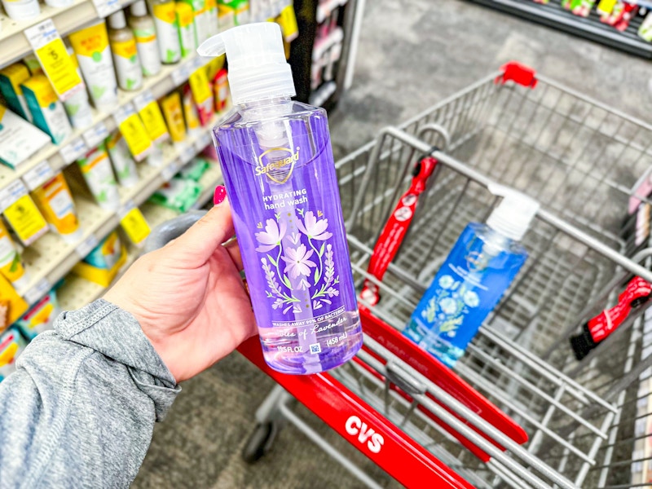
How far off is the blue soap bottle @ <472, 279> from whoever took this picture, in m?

About 0.541 m from the camera.

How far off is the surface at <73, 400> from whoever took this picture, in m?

About 0.378 m from the camera.

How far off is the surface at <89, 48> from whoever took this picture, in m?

About 0.697 m from the camera.

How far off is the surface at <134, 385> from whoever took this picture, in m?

About 0.414 m from the camera.

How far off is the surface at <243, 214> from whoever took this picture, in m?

About 0.426 m from the camera.

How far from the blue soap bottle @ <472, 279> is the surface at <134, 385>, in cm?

Straight line: 32.1 cm.

